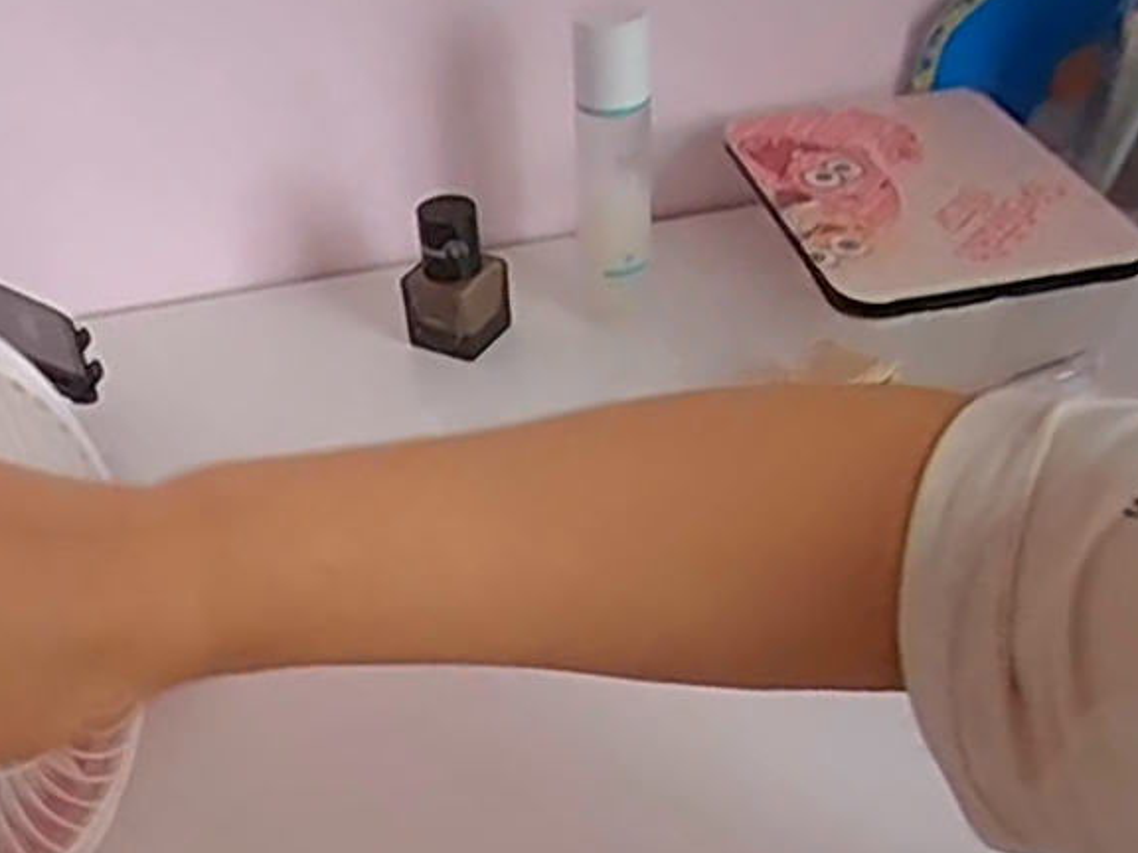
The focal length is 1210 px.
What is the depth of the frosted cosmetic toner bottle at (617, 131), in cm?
66.4
